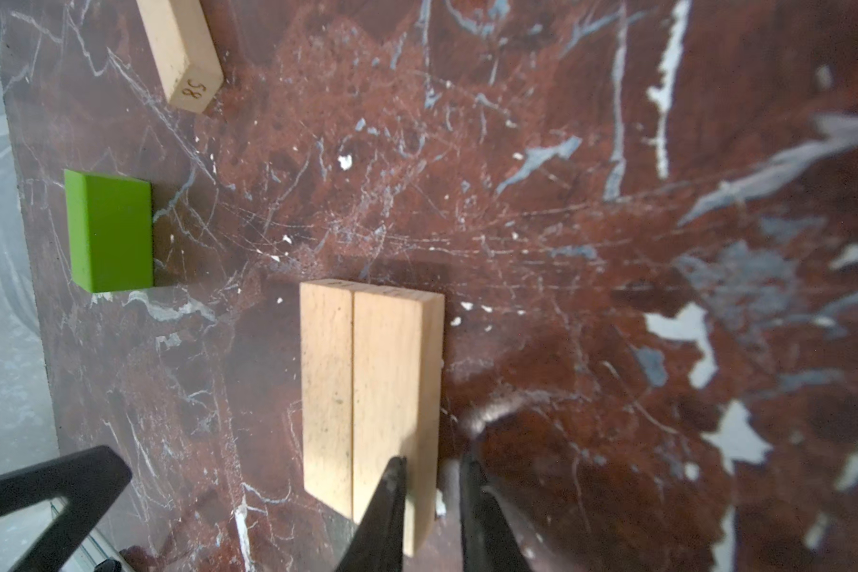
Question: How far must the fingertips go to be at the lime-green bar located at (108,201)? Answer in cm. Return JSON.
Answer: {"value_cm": 21.5}

